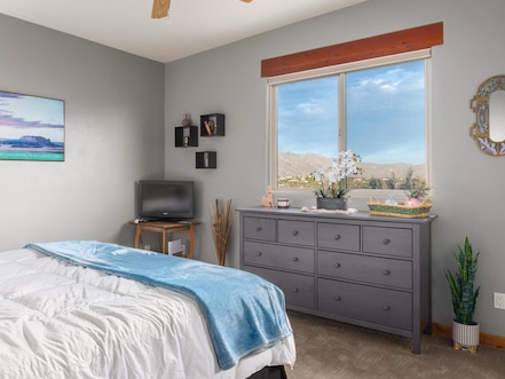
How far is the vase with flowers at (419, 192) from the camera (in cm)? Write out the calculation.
Edges: (417, 177), (417, 205)
Actual size ≈ 20.3 cm
Size in the image = 205 - 177 = 28 px
Focal length ≈ 410 px
Distance from the camera = focal length * actual size / size in the image = 410 * 20.3 / 28 = 297.2 cm
